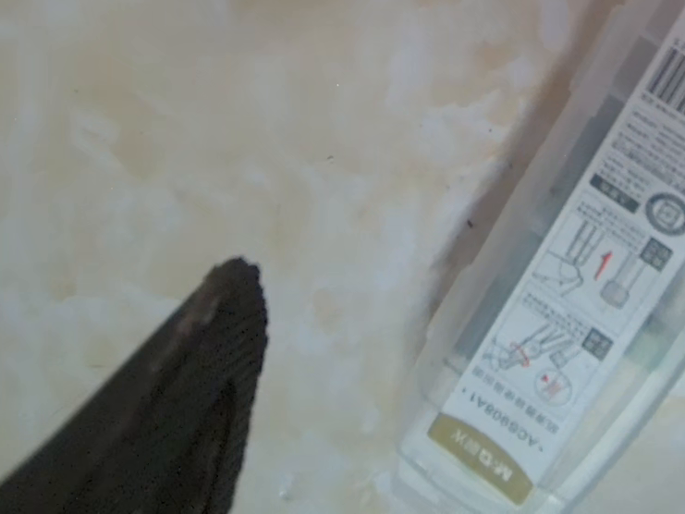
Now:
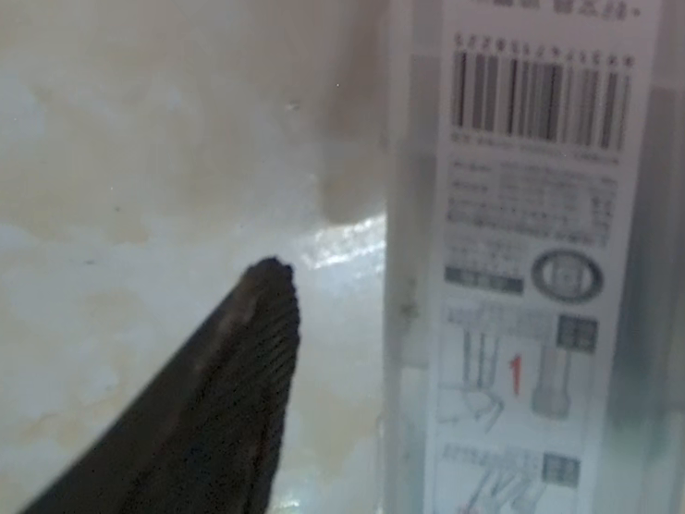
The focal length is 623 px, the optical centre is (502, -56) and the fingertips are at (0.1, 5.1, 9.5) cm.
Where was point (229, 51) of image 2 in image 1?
[287, 135]
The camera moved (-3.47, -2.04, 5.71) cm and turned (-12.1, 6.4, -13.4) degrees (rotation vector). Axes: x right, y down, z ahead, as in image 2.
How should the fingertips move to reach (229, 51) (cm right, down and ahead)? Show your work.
In image 1: (287, 135)
Lens distortion: small, but non-square pixels can throw off triangulation
Depth by eye ~ 10.2 cm
Right of the camera ~ -4.5 cm
Down from the camera ~ 1.6 cm
Offset = (right, down, depth) - fingertips = (-4.5, 1.6, 10.2) - (0.1, 5.1, 9.5) = (-4.6, -3.5, 0.7) cm
Would closing now pinch that exact spot? no
